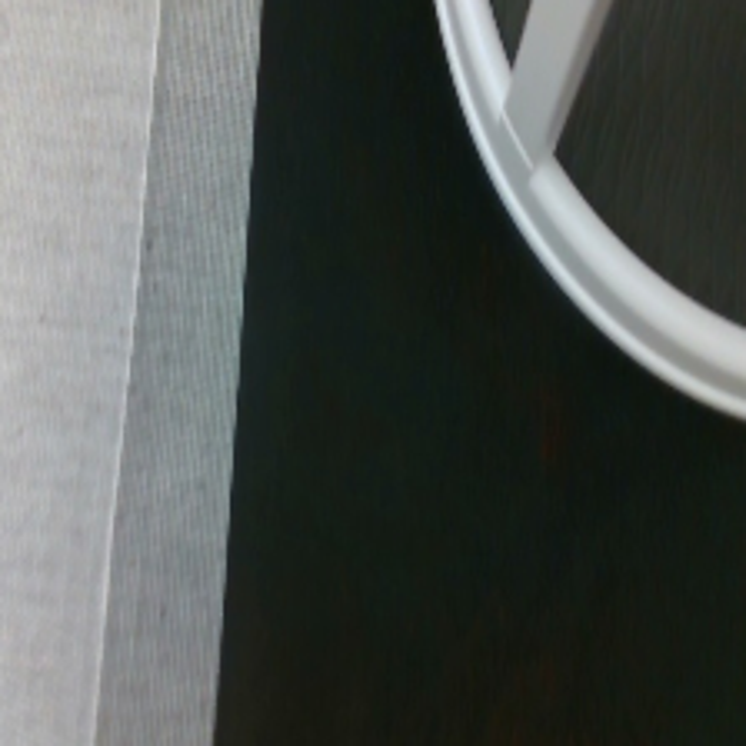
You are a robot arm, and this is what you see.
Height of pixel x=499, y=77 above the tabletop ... 34 mm
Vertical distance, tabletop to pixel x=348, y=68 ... 0 mm
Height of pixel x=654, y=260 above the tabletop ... 16 mm
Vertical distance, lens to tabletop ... 311 mm
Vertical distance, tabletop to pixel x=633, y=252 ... 16 mm
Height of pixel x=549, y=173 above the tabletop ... 32 mm
